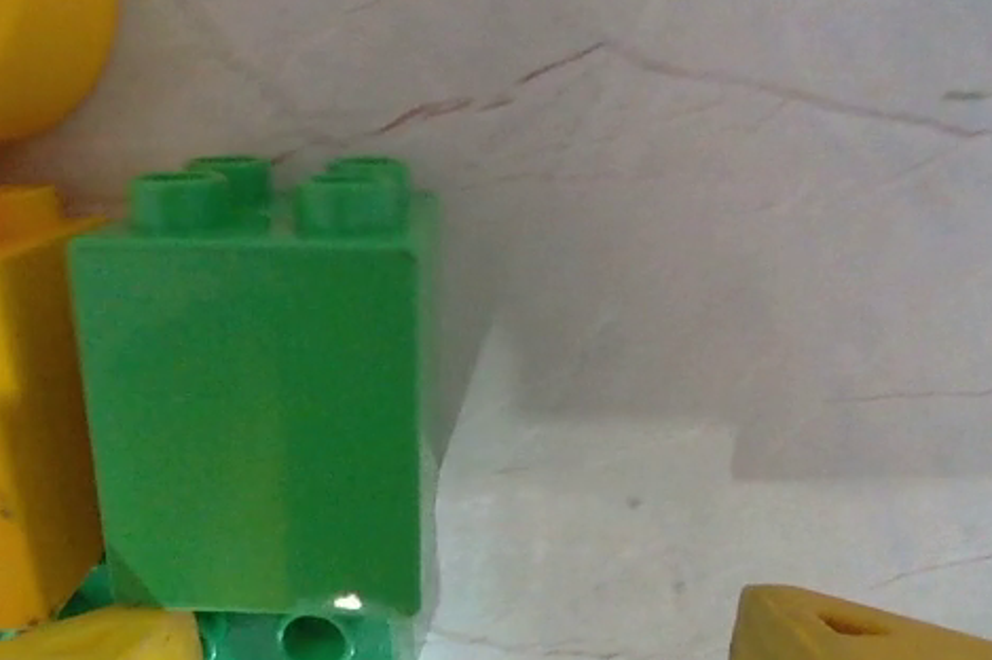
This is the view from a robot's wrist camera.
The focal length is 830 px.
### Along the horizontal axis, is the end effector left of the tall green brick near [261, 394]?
No.

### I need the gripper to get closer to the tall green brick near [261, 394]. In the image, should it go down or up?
Up.

